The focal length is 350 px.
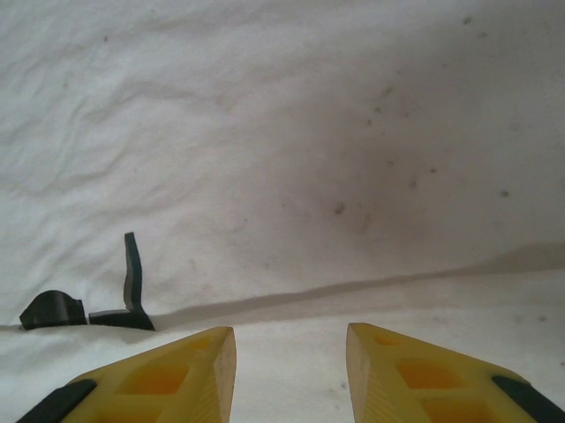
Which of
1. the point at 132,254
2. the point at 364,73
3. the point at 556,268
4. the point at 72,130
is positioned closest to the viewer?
the point at 556,268

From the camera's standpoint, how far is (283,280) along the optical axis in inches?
5.86

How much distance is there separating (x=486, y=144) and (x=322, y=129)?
6.1 centimetres

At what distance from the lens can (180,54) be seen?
0.17m

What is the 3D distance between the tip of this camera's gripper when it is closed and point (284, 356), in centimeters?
6.0

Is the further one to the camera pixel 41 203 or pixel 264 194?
pixel 41 203

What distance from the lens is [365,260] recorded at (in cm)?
13.7

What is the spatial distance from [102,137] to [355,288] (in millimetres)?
156

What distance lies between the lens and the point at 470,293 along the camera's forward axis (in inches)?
4.84

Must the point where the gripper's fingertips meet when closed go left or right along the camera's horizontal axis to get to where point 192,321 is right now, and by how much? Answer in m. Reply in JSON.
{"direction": "left", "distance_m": 0.044}

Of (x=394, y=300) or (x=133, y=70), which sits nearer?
(x=394, y=300)

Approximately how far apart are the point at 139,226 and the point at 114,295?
4.0cm

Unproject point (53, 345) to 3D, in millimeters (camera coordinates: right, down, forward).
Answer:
(-129, 74, 195)

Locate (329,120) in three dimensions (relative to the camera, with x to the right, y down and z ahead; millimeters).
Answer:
(20, -39, 144)

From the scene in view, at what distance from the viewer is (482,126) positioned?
0.12 m

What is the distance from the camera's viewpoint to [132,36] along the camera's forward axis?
0.609ft

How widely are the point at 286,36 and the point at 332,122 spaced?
4.5 centimetres

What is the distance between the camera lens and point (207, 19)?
168 millimetres

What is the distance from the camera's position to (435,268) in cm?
12.7

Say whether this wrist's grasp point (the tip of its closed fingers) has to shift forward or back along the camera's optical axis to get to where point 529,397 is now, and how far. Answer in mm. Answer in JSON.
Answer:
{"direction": "back", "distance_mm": 37}

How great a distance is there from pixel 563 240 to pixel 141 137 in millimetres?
185

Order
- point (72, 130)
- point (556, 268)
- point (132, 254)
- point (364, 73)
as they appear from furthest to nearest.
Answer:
point (72, 130) → point (132, 254) → point (364, 73) → point (556, 268)

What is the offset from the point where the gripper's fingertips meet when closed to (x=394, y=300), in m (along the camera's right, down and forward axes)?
(0.040, -0.002, 0.039)

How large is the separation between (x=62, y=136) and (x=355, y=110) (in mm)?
170

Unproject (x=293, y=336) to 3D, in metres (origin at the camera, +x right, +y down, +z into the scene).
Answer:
(0.005, 0.051, 0.146)

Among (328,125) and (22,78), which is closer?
(328,125)

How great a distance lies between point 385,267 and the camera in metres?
0.13
